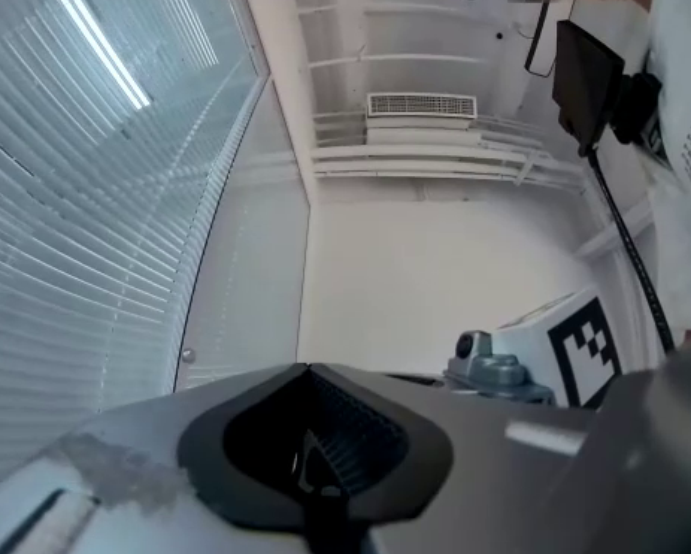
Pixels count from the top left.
how much farther is pixel (332, 193) compared to pixel (264, 208)
Report lengths in meters. A rough figure will do. Answer in JSON. Answer: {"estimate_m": 1.3}
Quick one: depth of pixel (338, 54) in meters? A rough figure will do. Answer in JSON. Answer: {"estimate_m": 1.4}
Camera-wise, pixel (384, 173) or pixel (414, 114), which is closer? Answer in JSON. Answer: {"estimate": "pixel (414, 114)"}
camera to pixel (381, 159) distance pls
Report lengths in meters. A rough figure will do. Answer in JSON. Answer: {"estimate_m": 1.8}
